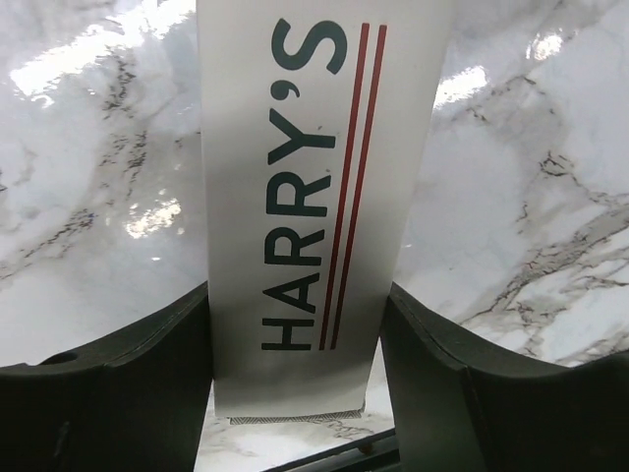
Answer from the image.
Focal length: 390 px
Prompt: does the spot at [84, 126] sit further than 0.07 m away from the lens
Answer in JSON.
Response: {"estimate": true}

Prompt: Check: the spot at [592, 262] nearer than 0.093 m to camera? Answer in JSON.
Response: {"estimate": false}

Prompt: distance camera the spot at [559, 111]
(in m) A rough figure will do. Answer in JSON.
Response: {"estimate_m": 0.13}

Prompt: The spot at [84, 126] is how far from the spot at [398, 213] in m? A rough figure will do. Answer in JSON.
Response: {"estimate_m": 0.10}

